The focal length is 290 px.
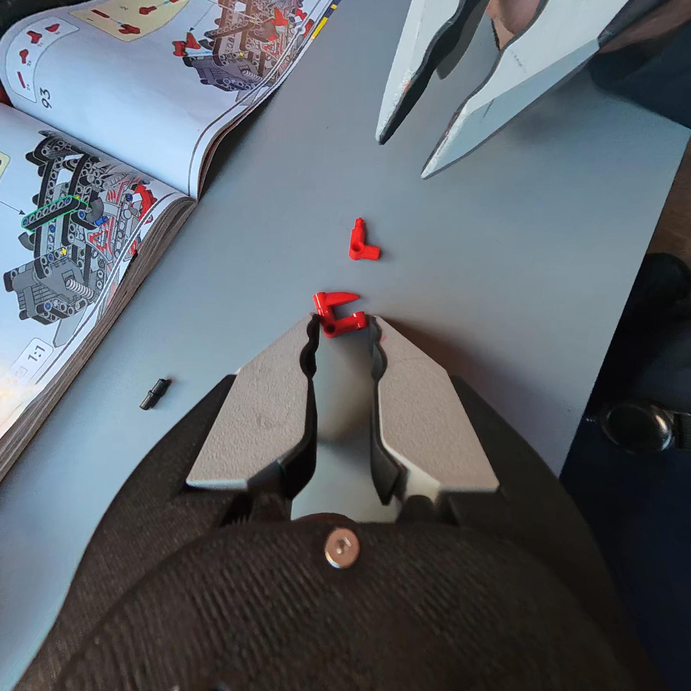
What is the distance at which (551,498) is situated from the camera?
0.199 feet

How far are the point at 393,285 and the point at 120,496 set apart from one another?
0.457 feet

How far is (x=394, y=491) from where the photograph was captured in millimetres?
75

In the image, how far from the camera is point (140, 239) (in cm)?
14.4

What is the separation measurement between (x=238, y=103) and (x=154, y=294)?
11.9 centimetres

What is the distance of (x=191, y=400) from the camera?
146 mm

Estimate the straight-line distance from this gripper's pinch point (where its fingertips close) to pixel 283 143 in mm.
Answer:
114

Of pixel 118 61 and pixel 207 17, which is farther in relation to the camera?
pixel 207 17

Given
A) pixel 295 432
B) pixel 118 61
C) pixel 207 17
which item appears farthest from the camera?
pixel 207 17

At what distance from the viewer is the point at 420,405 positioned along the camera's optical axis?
83mm

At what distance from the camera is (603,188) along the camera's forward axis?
0.172 metres

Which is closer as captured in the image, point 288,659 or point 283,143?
point 288,659

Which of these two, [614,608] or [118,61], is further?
[118,61]

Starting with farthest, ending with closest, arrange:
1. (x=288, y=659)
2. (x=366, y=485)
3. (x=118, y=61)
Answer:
(x=118, y=61) → (x=366, y=485) → (x=288, y=659)

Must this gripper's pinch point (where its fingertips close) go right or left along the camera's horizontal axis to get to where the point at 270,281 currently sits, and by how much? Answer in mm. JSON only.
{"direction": "left", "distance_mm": 41}

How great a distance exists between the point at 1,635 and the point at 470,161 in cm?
32.9

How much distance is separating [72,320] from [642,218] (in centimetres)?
31.5

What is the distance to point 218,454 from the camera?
70 mm

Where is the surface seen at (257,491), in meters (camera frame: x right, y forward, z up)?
(-0.019, 0.064, -0.032)

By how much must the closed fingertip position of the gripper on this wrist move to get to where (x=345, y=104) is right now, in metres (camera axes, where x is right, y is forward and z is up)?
(0.000, 0.027, 0.135)

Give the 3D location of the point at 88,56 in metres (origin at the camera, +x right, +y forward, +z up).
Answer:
(-0.140, 0.158, 0.157)

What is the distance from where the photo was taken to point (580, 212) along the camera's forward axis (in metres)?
0.169

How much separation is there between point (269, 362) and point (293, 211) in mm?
106

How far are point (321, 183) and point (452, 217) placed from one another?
79 millimetres

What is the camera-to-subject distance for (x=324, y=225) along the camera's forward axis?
165mm

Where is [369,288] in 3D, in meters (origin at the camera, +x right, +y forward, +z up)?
(0.013, 0.159, 0.031)

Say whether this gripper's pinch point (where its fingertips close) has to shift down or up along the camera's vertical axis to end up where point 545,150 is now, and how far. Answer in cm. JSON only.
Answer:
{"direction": "up", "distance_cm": 10.4}
